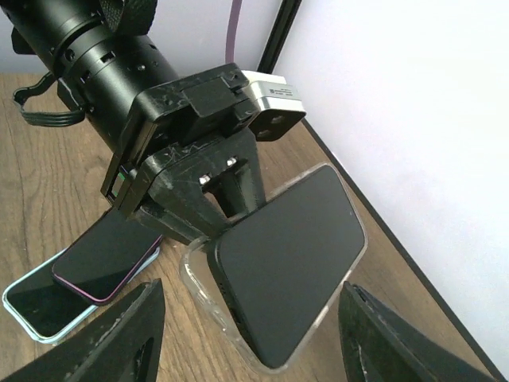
- Q: how far are the fingertips from the case at (196, 276) (cm)?
- ~6.5 cm
- Does the dark phone at (281, 262) sit on the left-hand side of the gripper in this picture?
- no
- What's the camera depth reading for the dark phone at (281, 262) (cm)?
- ~16.3 cm
